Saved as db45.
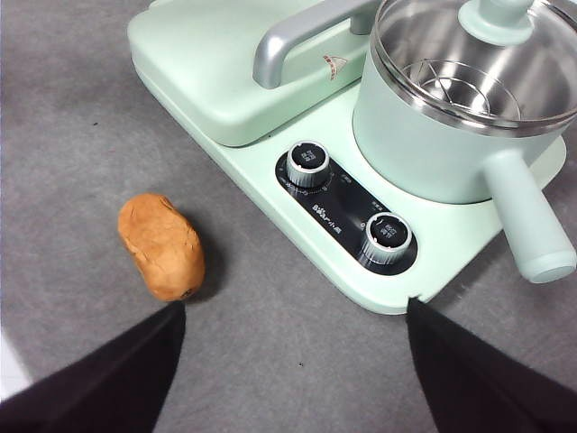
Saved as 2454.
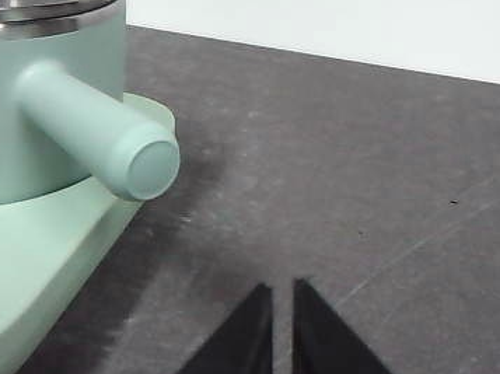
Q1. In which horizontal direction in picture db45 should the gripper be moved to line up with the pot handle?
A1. right

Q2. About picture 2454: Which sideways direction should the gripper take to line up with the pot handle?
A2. left

